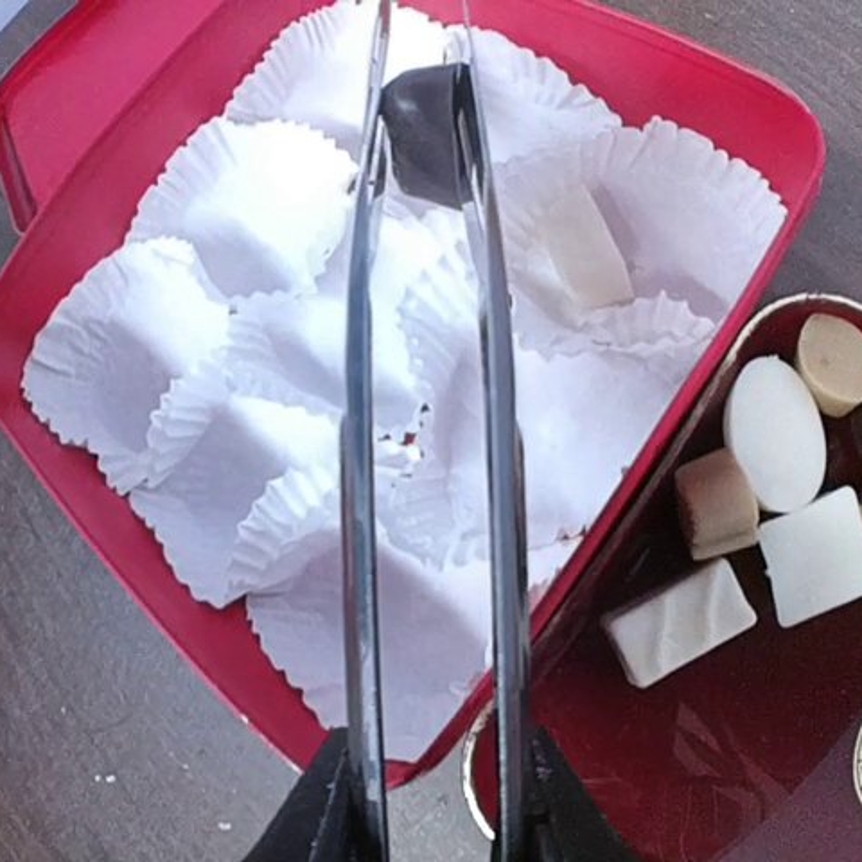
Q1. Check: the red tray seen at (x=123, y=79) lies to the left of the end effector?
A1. Yes

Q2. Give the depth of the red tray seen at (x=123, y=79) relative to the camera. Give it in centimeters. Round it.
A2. 25

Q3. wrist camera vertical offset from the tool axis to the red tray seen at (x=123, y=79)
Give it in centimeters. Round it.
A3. up by 15

